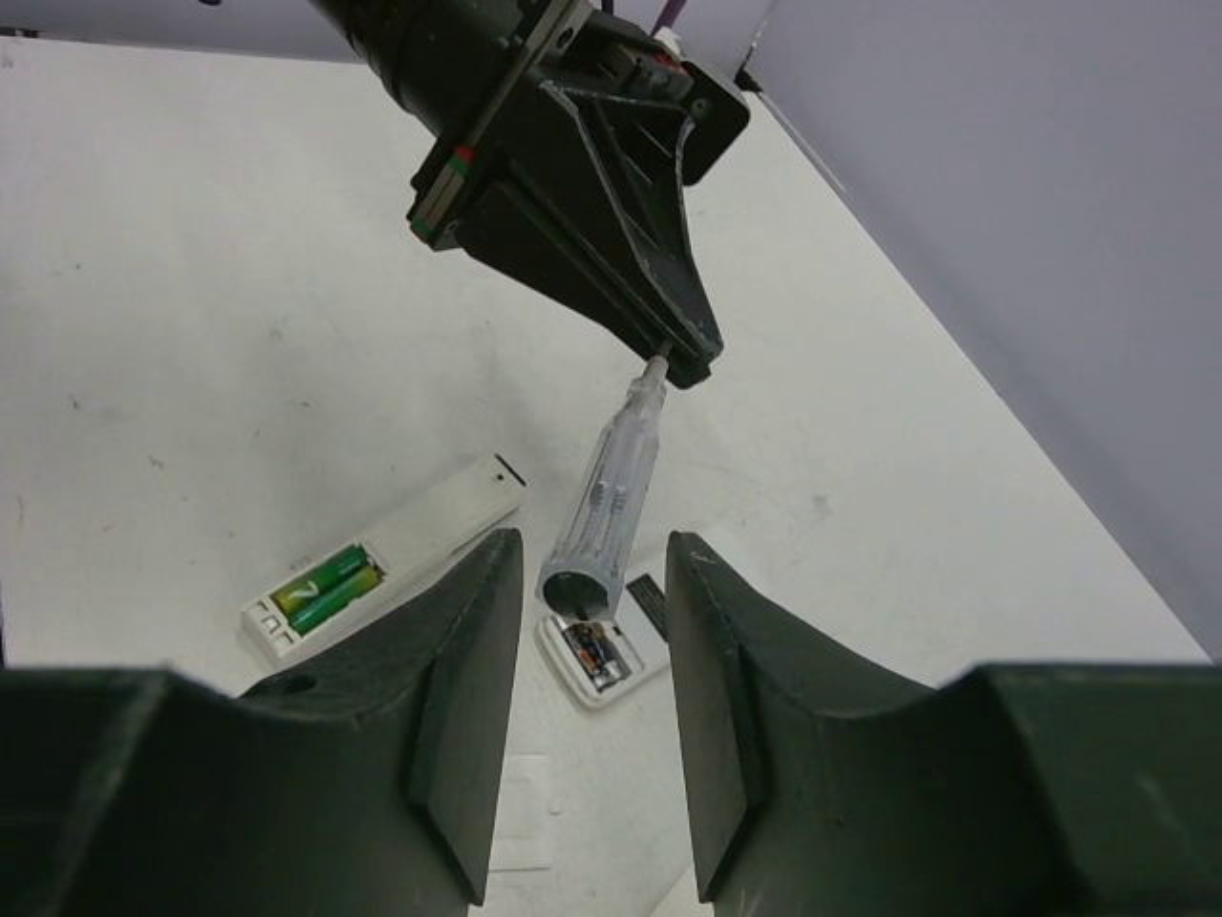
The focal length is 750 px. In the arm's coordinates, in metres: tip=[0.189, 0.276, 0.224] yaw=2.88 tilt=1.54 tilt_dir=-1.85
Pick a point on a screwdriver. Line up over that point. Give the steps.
Screwdriver: pixel (583, 568)
Where the gripper would land: (592, 550)
Offset right in the picture ≈ -0.008 m
Offset up in the picture ≈ -0.017 m
Picture right, in the arm's axes = (cos(yaw), sin(yaw)) = (cos(2.88), sin(2.88)) = (-0.966, 0.259)
Picture up, in the arm's axes = (-sin(yaw), cos(yaw)) = (-0.259, -0.966)
Move = offset right × picture right + offset up × picture up = -0.008 × (-0.966, 0.259) + (-0.017) × (-0.259, -0.966) = (0.012, 0.014) m
Goal = tip + move = (0.189, 0.276) + (0.012, 0.014) = (0.201, 0.290) m
Distance to move = √(0.012² + 0.014²) = 0.018 m
Already lined up (within 0.02 m)? 0.018 < 0.02, so yes
